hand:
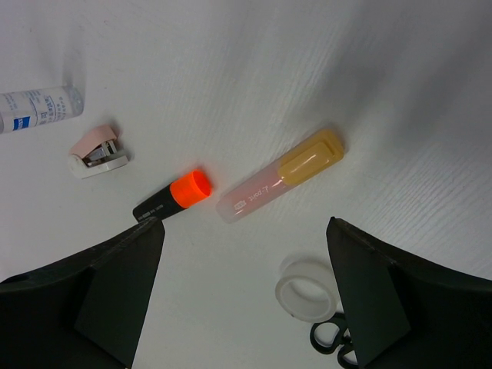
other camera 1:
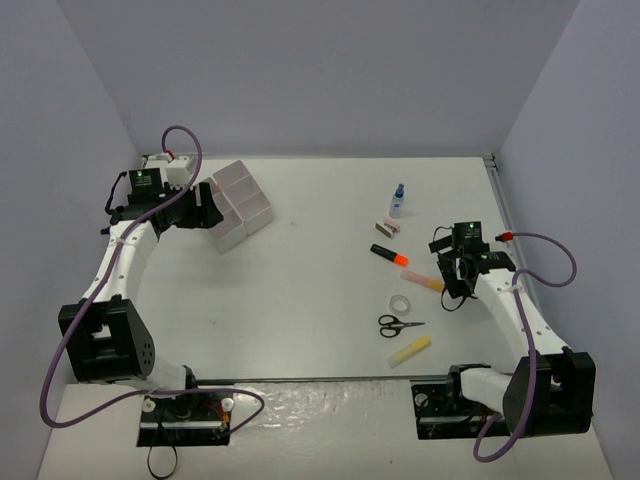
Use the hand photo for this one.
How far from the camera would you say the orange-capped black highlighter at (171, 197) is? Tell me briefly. In camera coordinates, the orange-capped black highlighter at (171, 197) has a depth of 274mm.
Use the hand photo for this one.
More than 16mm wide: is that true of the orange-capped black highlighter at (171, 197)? Yes.
